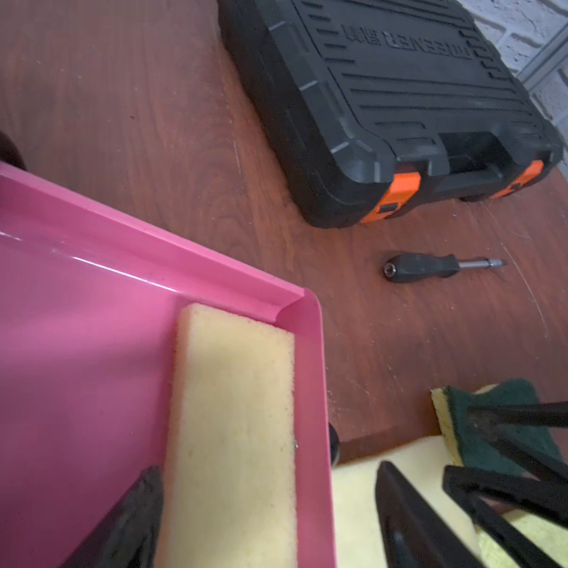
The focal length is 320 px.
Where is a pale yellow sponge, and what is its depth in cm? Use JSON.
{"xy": [234, 422], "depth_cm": 16.9}
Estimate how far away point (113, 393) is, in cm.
16.5
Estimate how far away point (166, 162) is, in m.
0.272
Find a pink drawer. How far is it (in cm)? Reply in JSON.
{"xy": [130, 241], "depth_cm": 16.4}
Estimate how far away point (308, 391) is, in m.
0.185
